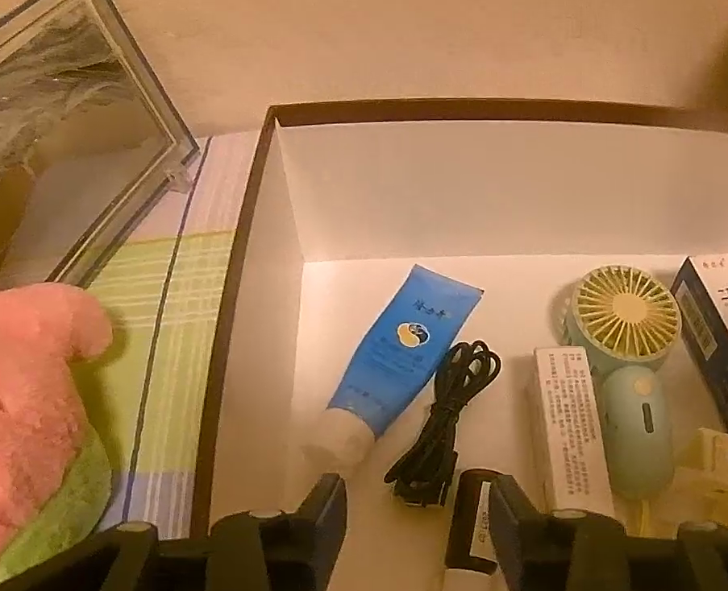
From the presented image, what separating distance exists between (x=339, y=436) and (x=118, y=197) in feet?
0.782

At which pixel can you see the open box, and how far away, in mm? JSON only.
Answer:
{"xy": [264, 217], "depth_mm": 270}

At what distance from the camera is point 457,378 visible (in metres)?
0.304

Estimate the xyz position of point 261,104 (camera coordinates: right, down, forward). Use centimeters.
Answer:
(-8.4, -15.4, 46.3)

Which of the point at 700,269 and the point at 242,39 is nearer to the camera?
the point at 700,269

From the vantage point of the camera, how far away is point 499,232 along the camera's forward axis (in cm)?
35.0

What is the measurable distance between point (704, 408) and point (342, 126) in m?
0.245

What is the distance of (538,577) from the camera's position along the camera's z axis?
3.61 inches

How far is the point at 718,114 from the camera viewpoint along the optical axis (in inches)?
10.92

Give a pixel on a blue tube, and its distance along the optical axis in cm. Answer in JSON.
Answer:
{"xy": [407, 348], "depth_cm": 31.8}

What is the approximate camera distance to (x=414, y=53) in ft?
1.441

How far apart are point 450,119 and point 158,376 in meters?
0.213

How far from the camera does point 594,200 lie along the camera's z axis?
32.5 cm

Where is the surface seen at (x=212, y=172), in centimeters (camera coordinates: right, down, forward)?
(-11.6, -9.4, 44.4)

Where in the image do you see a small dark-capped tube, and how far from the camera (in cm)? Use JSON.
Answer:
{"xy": [465, 555], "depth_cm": 23.6}

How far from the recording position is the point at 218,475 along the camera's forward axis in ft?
0.598

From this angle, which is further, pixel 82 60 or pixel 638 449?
pixel 82 60

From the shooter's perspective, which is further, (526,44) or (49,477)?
(526,44)

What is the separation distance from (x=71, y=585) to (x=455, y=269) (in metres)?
0.310

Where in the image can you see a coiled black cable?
[446, 417]

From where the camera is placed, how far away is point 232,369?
21.3 centimetres
